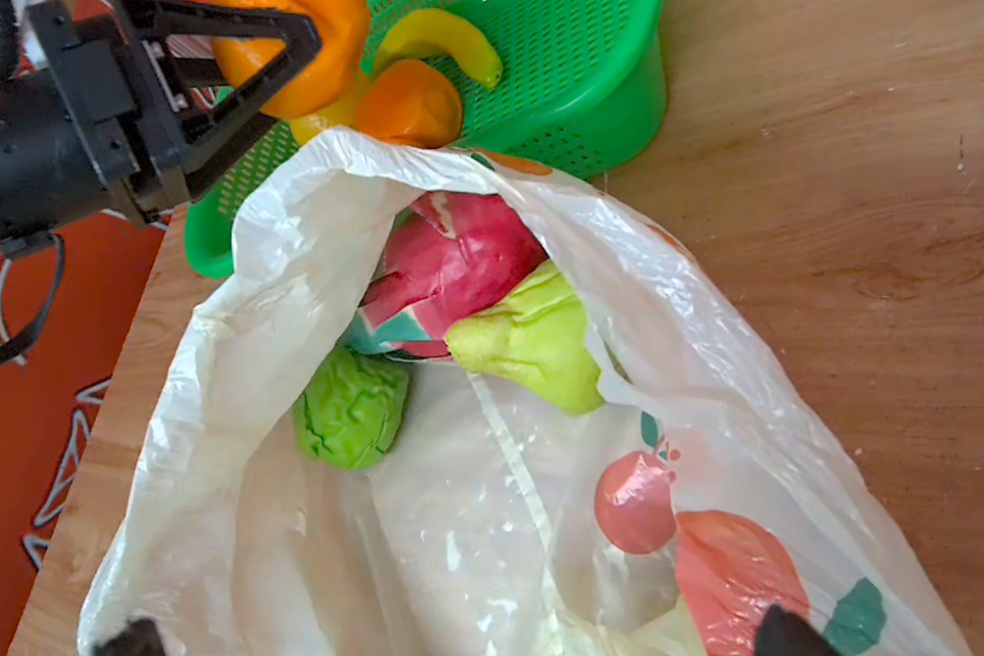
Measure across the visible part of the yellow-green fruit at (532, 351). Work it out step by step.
Real span ≈ 6.2 cm
Edges: (498, 302), (577, 415)
Span in pixels = √((577 - 498)² + (415 - 302)²) = 138 px
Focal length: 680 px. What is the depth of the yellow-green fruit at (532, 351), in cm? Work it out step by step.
Distance = focal length · real span / span in pixels = 680 · 6.2 / 138 = 30.6 cm
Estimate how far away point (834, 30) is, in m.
0.358
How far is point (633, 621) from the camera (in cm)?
30.2
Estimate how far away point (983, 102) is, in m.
0.299
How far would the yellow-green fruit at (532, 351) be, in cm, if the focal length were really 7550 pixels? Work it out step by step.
Distance = focal length · real span / span in pixels = 7550 · 6.2 / 138 = 339.2 cm
